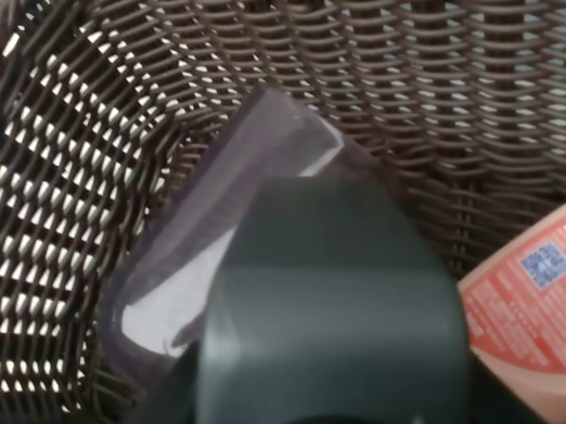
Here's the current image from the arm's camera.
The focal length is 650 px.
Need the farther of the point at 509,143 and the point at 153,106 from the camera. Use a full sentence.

For the point at 509,143 versus the point at 153,106, the deeper object is the point at 153,106.

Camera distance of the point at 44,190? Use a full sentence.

The point at 44,190 has a depth from the camera of 263 mm.

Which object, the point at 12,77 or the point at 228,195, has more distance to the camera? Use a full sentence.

Looking at the point at 12,77 and the point at 228,195, the one further back is the point at 12,77.

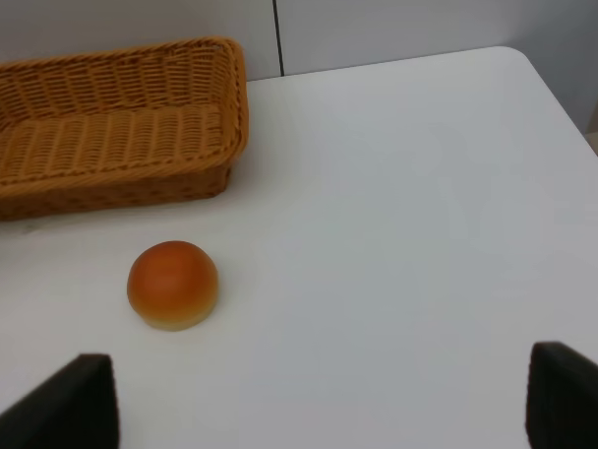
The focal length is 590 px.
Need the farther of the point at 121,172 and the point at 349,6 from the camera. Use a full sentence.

For the point at 121,172 versus the point at 349,6, the deeper object is the point at 349,6.

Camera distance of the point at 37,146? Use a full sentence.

The point at 37,146 has a depth from the camera of 602 mm.

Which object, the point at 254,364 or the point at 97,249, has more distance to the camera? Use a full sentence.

Looking at the point at 254,364 and the point at 97,249, the one further back is the point at 97,249.

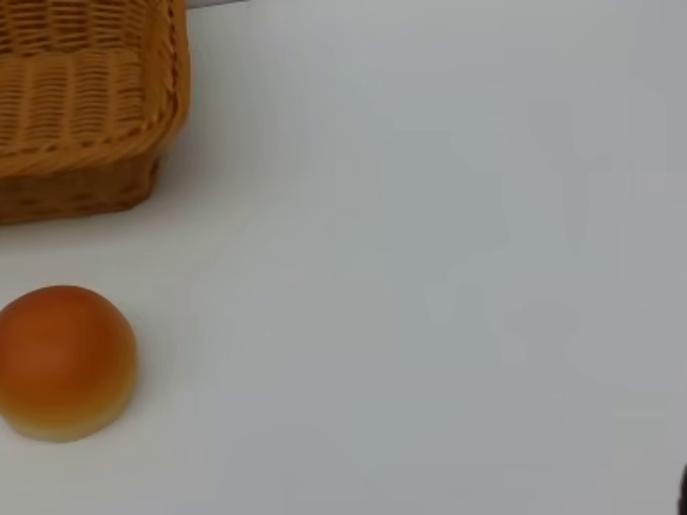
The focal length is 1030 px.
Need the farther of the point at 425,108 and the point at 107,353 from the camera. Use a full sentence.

For the point at 425,108 versus the point at 107,353, the deeper object is the point at 425,108.

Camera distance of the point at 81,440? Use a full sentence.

The point at 81,440 has a depth from the camera of 441 mm.

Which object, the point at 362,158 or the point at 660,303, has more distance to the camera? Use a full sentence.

Looking at the point at 362,158 and the point at 660,303, the one further back is the point at 362,158.

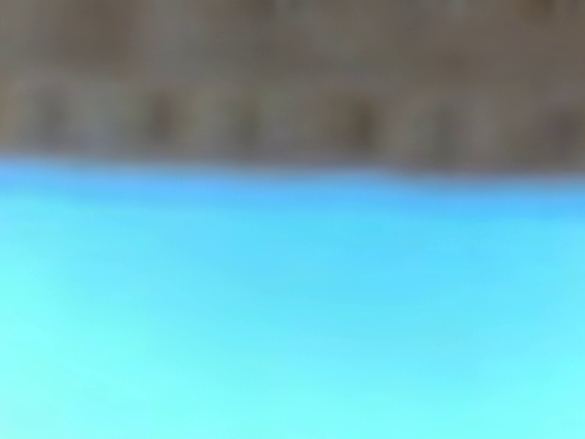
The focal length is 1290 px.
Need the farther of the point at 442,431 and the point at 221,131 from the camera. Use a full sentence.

For the point at 442,431 versus the point at 221,131, the deeper object is the point at 442,431.

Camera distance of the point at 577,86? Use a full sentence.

The point at 577,86 has a depth from the camera of 195 mm.

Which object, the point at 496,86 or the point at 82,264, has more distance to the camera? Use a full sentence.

Looking at the point at 496,86 and the point at 82,264, the one further back is the point at 82,264.

